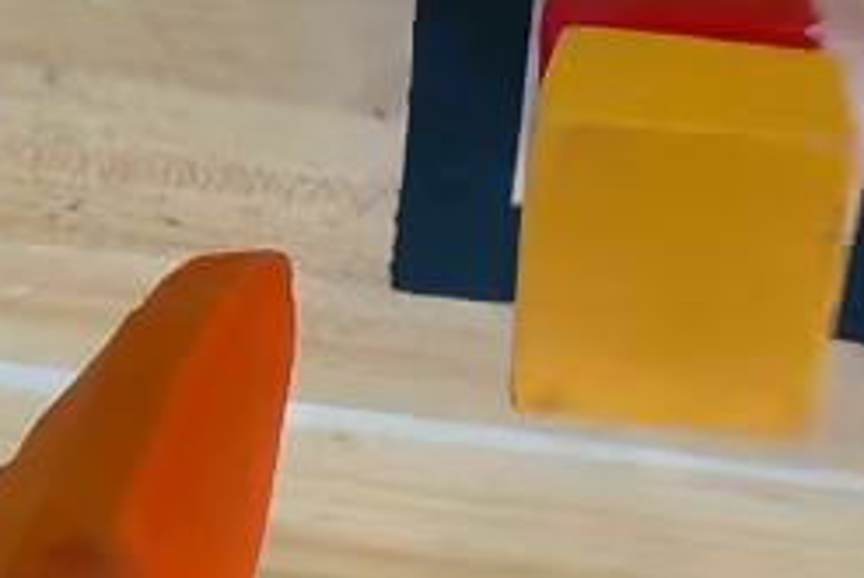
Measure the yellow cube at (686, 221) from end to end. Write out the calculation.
True size ≈ 5.1 cm
Edge pixels: (665, 426), (705, 39)
Apparent size = √((705 - 665)² + (426 - 39)²) = 389 px
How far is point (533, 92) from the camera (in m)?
0.24
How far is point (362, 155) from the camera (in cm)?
24.5
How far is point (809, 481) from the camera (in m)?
0.27
